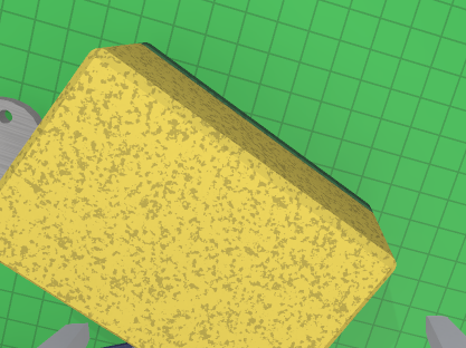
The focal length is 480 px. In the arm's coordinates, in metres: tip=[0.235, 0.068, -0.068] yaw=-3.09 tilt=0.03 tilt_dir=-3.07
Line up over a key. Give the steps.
Key: pixel (8, 134)
Where the gripper would land: (260, 294)
Offset right in the image ≈ -0.072 m
Offset up in the image ≈ 0.033 m
Image right, in the arm's axes = (cos(yaw), sin(yaw)) = (cos(-3.09), sin(-3.09)) = (-0.999, -0.052)
Image up, in the arm's axes = (-sin(yaw), cos(yaw)) = (0.052, -0.999)
Move = offset right · image right + offset up · image up = -0.072 · (-0.999, -0.052) + 0.033 · (0.052, -0.999) = (0.074, -0.029) m
Goal = tip + move = (0.235, 0.068) + (0.074, -0.029) = (0.309, 0.039) m
Length of the move = √(0.074² + (-0.029)²) = 0.079 m
Lined up to begin with (within 0.02 m)? 0.079 ≥ 0.02, so no
